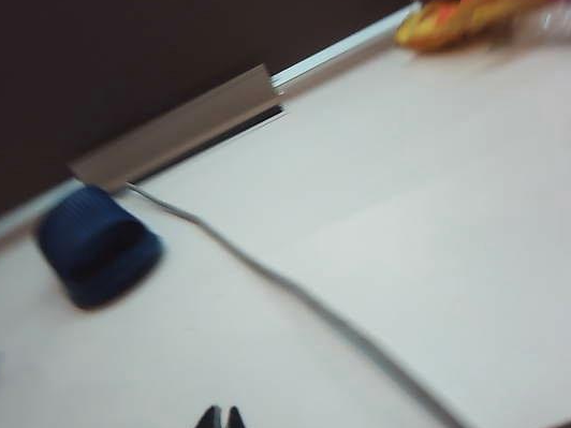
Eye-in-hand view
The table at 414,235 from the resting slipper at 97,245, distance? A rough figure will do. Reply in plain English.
Approximately 13 inches.
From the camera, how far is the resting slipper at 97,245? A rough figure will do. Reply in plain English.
It's about 20 inches away.
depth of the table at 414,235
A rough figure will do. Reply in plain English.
Maybe 14 inches.
